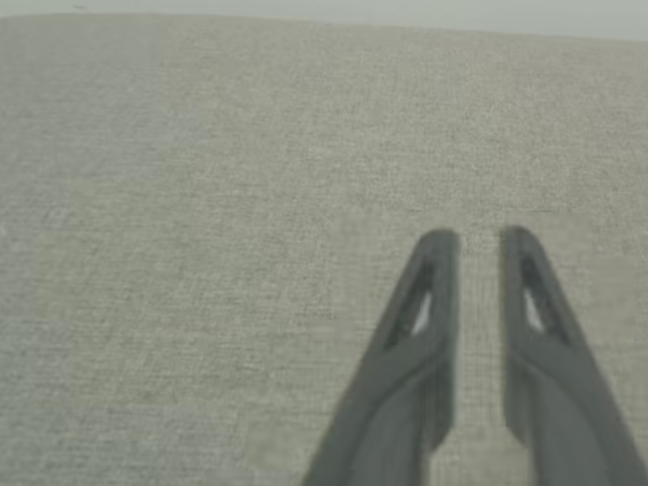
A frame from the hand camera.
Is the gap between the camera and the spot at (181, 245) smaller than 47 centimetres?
yes
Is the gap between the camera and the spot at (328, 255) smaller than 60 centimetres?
yes
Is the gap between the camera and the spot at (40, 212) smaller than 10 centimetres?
no
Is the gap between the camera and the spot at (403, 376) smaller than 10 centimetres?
yes
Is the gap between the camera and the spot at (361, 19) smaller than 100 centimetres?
yes
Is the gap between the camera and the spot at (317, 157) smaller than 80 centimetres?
yes
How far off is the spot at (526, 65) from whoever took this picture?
39 centimetres or so.
